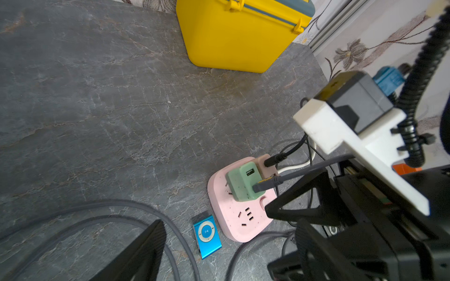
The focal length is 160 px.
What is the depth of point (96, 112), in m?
0.206
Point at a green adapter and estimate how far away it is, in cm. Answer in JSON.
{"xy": [242, 177], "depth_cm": 18.7}
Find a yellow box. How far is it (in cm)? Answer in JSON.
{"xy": [238, 34], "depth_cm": 26.5}
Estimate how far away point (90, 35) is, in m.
0.238
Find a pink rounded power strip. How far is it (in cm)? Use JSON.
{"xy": [242, 219], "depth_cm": 21.4}
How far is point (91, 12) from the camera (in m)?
0.252
